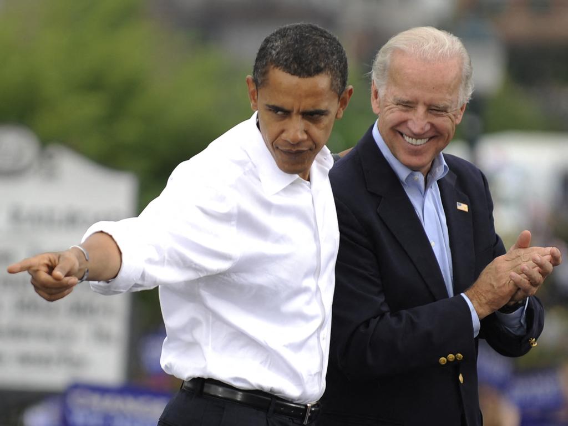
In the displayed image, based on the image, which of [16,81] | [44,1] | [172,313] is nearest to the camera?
[172,313]

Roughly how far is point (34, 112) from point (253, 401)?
2495 centimetres

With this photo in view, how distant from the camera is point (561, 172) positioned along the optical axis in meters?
59.3

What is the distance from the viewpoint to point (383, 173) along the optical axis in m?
7.58

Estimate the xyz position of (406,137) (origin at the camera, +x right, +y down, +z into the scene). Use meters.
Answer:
(0.41, -0.25, 7.45)

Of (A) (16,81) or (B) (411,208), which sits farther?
(A) (16,81)

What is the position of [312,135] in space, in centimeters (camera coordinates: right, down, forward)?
(8, -22, 642)

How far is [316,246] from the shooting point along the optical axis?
6637 millimetres

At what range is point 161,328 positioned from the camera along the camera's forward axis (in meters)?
21.9

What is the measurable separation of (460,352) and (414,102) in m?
0.83

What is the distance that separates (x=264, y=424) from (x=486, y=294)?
1.09 m

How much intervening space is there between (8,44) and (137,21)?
6352mm

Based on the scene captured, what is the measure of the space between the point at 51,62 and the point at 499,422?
16570 mm

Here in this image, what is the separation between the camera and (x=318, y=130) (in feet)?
21.1

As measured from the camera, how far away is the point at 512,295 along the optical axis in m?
7.16

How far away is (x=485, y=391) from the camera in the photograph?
55.2 ft

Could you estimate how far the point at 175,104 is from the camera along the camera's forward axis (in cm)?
3466

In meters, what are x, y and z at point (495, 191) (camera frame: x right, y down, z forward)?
(3.25, -0.34, 34.50)

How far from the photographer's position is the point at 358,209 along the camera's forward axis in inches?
289

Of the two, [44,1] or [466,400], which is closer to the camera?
[466,400]

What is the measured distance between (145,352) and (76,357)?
1.81 meters

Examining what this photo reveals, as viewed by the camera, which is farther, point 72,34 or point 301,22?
point 72,34

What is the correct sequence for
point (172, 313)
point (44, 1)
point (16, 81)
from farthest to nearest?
point (44, 1)
point (16, 81)
point (172, 313)
